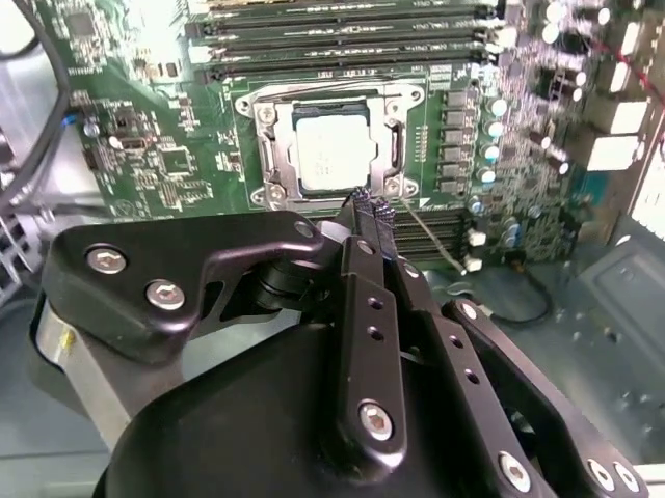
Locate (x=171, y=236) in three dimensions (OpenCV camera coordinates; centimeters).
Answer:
(-3.3, -0.2, 8.6)

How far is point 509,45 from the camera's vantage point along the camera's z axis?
0.197m

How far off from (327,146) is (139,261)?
0.556 feet

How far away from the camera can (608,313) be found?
0.690ft

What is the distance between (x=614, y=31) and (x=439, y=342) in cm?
20.9

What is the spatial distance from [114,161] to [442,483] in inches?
9.60

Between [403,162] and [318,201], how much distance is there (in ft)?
0.186

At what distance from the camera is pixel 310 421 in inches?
2.60

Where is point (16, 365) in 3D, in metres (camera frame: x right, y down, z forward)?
(-0.183, 0.069, 0.237)

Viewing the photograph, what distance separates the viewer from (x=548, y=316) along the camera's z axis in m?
0.241

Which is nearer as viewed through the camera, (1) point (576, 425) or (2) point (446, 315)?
(1) point (576, 425)

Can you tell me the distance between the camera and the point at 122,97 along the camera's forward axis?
22.1 centimetres

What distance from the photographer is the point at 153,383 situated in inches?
2.68

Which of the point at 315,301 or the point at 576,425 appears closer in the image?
the point at 576,425

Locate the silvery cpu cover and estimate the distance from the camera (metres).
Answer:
[396,143], 0.236 metres

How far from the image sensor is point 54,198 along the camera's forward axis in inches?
10.54

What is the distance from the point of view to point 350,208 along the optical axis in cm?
15.2

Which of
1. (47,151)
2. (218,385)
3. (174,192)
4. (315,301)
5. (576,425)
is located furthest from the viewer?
(174,192)

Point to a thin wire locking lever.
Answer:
(432, 238)
